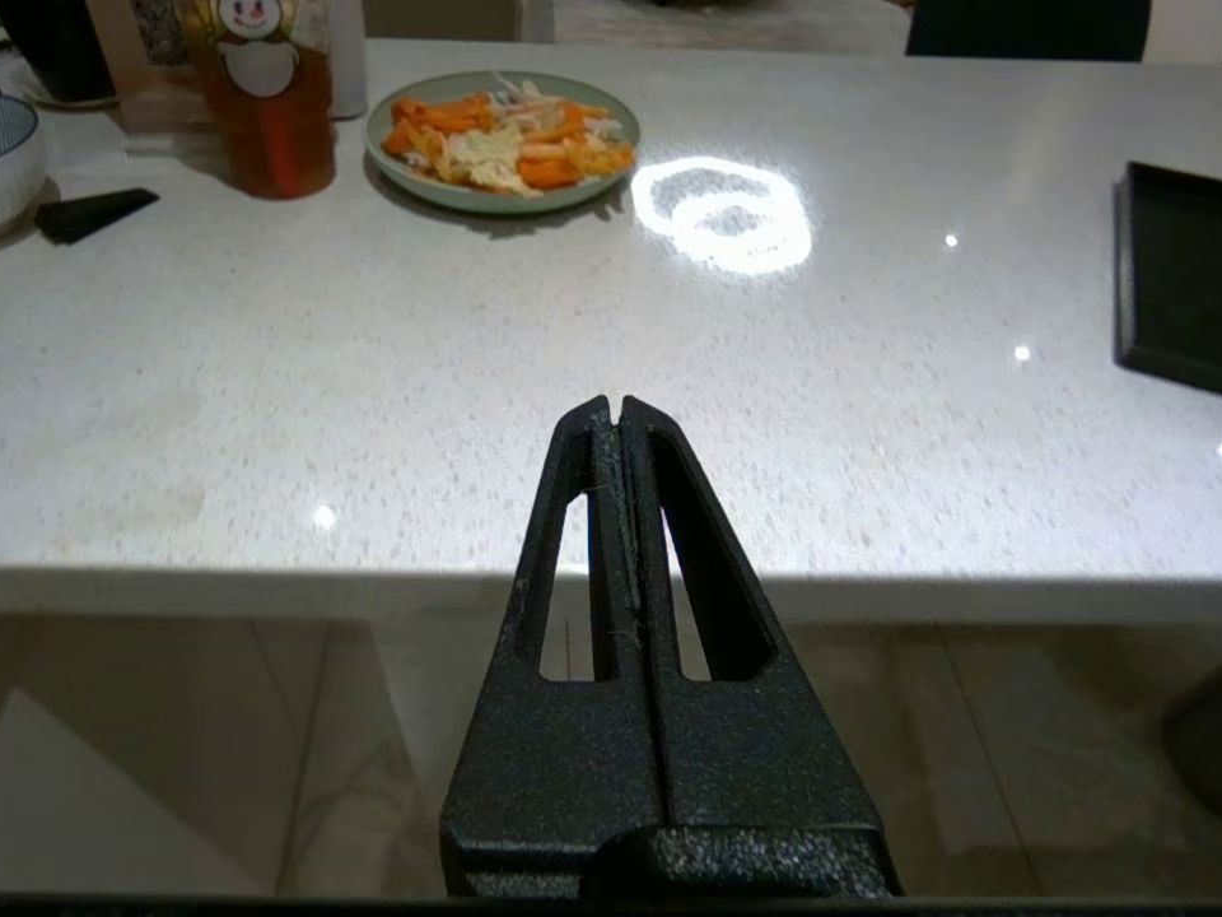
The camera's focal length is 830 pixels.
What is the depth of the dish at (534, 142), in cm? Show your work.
Real size ≈ 19.7 cm
Edge pixels: (368, 142), (637, 142)
Apparent size = 637 - 368 = 269 px
Depth = focal length · real size / apparent size = 830 · 19.7 / 269 = 60.8 cm
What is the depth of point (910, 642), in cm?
135.2
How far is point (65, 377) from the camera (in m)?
0.432
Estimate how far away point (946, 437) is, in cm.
42.2
